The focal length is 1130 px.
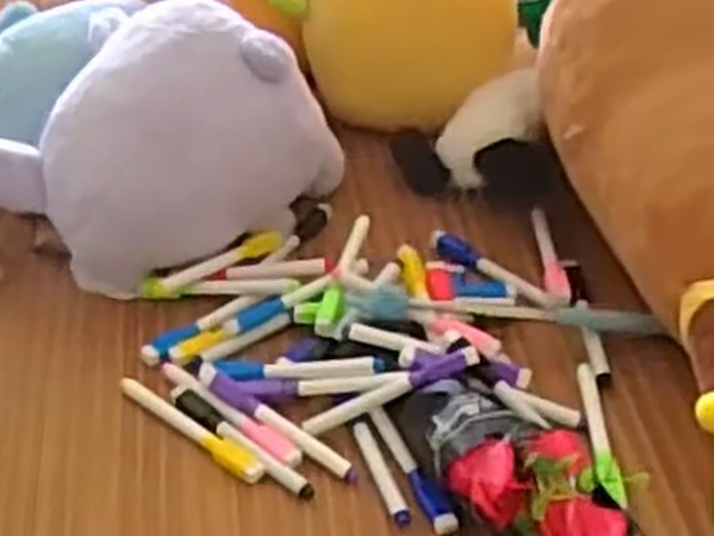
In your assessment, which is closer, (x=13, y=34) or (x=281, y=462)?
(x=281, y=462)

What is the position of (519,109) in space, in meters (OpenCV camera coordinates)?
(0.113, -0.112, 0.842)

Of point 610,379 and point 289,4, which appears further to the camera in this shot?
point 289,4

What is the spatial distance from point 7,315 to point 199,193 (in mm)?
156

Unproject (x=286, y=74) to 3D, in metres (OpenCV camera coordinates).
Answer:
(-0.048, -0.128, 0.762)

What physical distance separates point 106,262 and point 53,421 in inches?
4.75

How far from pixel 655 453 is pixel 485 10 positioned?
0.37 m

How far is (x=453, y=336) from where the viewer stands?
0.68m

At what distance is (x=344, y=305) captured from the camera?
0.71 metres

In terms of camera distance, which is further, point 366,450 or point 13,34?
point 13,34

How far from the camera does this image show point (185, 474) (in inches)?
25.16

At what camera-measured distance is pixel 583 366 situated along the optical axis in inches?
28.06

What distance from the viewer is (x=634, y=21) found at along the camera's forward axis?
2.402 feet

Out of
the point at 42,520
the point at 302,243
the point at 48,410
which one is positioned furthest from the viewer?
the point at 302,243

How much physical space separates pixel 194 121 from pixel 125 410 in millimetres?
193

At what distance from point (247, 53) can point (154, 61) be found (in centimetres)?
6.2

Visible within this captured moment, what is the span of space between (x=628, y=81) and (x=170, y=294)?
312mm

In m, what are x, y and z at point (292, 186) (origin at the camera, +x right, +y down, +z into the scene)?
(-0.046, -0.057, 0.799)

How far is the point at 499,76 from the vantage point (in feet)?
2.90

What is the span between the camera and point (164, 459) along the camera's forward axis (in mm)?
646

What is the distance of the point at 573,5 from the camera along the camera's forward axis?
2.516 feet

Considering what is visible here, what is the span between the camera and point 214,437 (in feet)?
2.16

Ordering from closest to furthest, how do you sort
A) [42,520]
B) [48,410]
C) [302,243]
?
[42,520], [48,410], [302,243]
